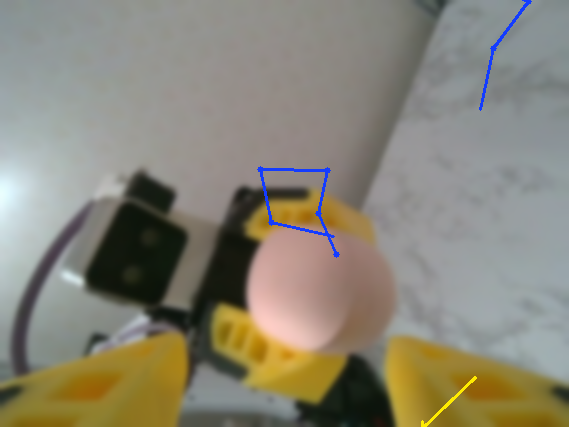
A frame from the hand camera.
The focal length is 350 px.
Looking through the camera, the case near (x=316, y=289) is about 103mm away.
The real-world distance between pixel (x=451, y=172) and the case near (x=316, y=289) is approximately 547mm.
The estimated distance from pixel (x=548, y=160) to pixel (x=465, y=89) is 224mm.
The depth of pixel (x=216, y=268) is 185mm.
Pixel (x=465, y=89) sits 598mm from the camera.
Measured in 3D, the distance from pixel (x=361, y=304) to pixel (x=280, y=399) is 437mm.
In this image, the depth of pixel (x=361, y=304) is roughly 98mm.
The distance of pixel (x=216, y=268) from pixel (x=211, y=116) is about 557mm.
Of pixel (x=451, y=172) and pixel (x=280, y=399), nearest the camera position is pixel (x=280, y=399).
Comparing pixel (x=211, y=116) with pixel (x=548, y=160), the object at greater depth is pixel (x=211, y=116).
